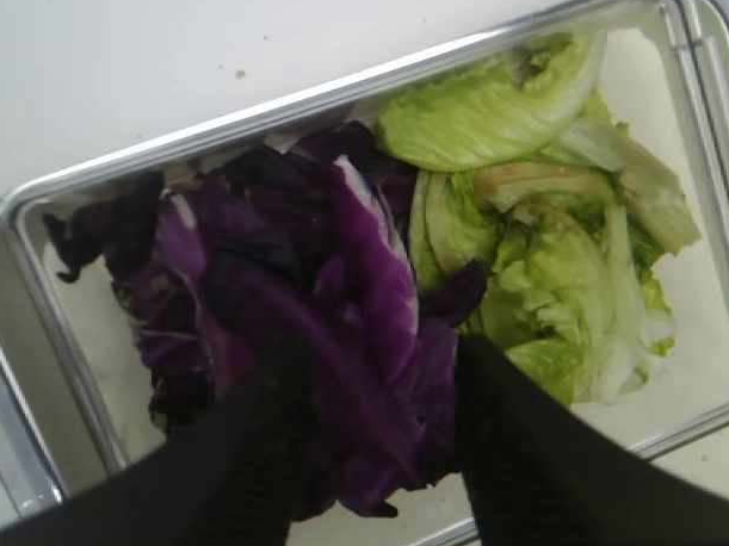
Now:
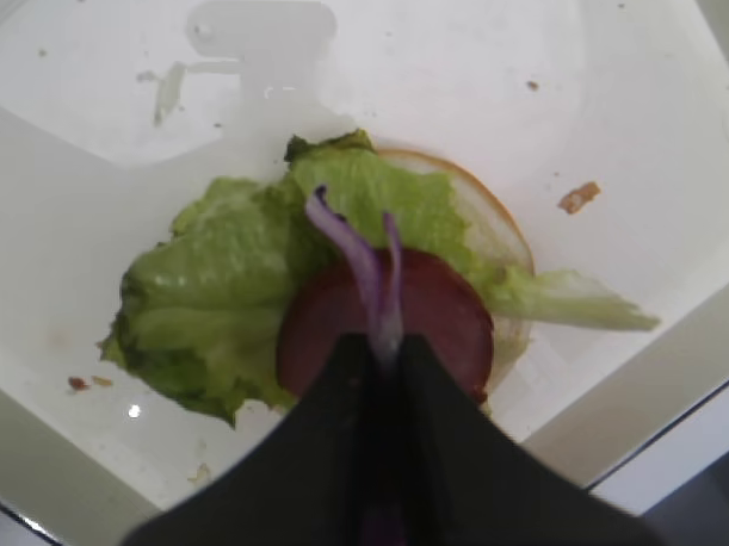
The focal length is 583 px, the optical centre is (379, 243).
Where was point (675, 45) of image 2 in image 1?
out of view
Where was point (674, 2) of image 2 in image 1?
out of view
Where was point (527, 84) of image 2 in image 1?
out of view
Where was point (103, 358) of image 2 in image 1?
out of view
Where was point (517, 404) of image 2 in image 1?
out of view
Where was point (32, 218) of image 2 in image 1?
out of view
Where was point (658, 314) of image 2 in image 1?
out of view
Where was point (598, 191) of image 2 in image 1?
out of view
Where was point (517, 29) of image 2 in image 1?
out of view
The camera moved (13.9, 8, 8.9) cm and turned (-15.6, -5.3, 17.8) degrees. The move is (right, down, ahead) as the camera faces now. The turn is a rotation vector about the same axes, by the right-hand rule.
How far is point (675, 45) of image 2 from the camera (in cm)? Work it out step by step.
Match in image 1: out of view, so can't triangulate
Estimated depth ≈ 17.5 cm
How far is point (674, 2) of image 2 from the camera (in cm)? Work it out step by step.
Match in image 1: out of view, so can't triangulate
Estimated depth ≈ 17.1 cm
